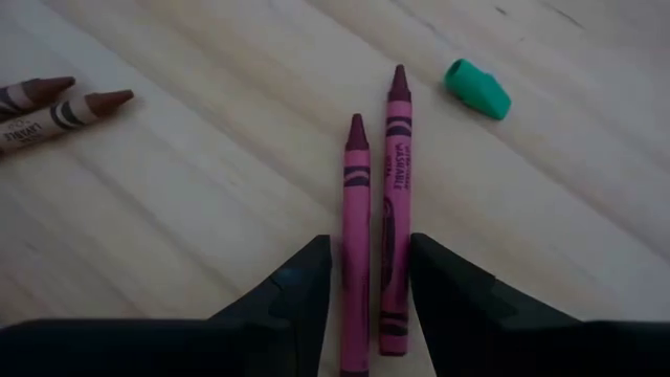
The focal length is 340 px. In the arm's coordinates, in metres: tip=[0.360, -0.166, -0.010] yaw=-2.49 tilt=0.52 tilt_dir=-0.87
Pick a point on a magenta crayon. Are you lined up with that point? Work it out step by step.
Magenta crayon: at (357, 151)
Where the gripper would land: (372, 247)
Gap right in the image ≈ -0.005 m
Gap up in the image ≈ 0.028 m
Image right, in the arm's axes = (cos(yaw), sin(yaw)) = (cos(-2.49), sin(-2.49)) = (-0.795, -0.606)
Image up, in the arm's axes = (-sin(yaw), cos(yaw)) = (0.606, -0.795)
Move = gap right * image right + gap up * image up = -0.005 * (-0.795, -0.606) + 0.028 * (0.606, -0.795) = (0.021, -0.019) m
Goal = tip + move = (0.360, -0.166) + (0.021, -0.019) = (0.381, -0.185) m
Distance to move = sqrt(0.021^2 + (-0.019)^2) = 0.028 m
Lined up (within 0.02 m)? 0.028 >= 0.02, so no
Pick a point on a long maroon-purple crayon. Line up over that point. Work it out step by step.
Long maroon-purple crayon: at (399, 110)
Where the gripper would land: (372, 247)
Gap right in the image ≈ 0.008 m
Gap up in the image ≈ 0.040 m
Image right, in the arm's axes = (cos(yaw), sin(yaw)) = (cos(-2.49), sin(-2.49)) = (-0.795, -0.606)
Image up, in the arm's axes = (-sin(yaw), cos(yaw)) = (0.606, -0.795)
Move = gap right * image right + gap up * image up = 0.008 * (-0.795, -0.606) + 0.040 * (0.606, -0.795) = (0.018, -0.037) m
Goal = tip + move = (0.360, -0.166) + (0.018, -0.037) = (0.378, -0.203) m
Distance to move = sqrt(0.018^2 + (-0.037)^2) = 0.041 m
Lined up already (within 0.02 m)? 0.041 >= 0.02, so no
